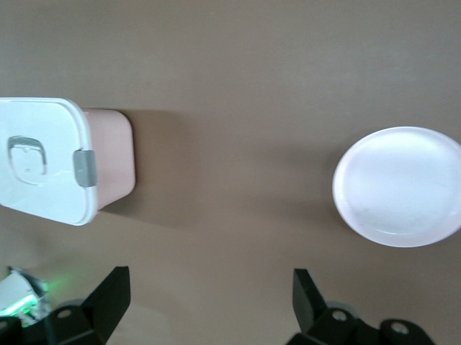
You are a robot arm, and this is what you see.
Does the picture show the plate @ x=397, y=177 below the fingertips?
no
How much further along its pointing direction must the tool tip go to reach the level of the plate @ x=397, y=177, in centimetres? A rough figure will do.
26 centimetres
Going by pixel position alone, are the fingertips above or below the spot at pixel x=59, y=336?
above
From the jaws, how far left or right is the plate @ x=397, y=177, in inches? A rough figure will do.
right 10 inches
